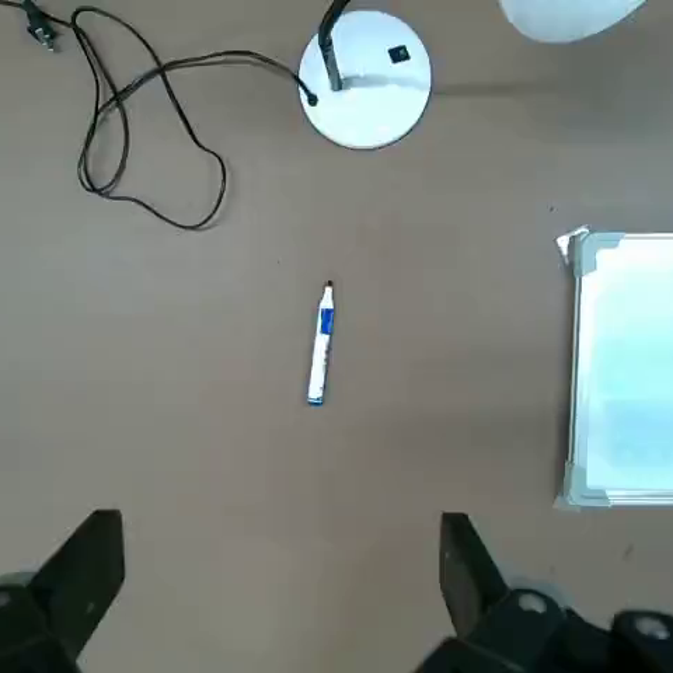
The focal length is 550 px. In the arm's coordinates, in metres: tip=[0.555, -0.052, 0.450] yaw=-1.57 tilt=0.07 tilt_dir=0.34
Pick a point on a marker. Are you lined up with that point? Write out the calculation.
Marker: at (318, 347)
Going straight down, the gripper lands at: (322, 364)
Gap right in the picture ≈ -0.004 m
Gap up in the picture ≈ 0.019 m
Picture right, in the arm's axes = (cos(yaw), sin(yaw)) = (cos(-1.57), sin(-1.57)) = (0.001, -1.000)
Picture up, in the arm's axes = (-sin(yaw), cos(yaw)) = (1.000, 0.001)
Move = gap right * picture right + gap up * picture up = -0.004 * (0.001, -1.000) + 0.019 * (1.000, 0.001) = (0.019, 0.004) m
New position = tip + move = (0.555, -0.052) + (0.019, 0.004) = (0.574, -0.048) m
Distance to move = sqrt(0.019^2 + 0.004^2) = 0.019 m
Lined up (within 0.02 m)? 0.019 < 0.02, so yes
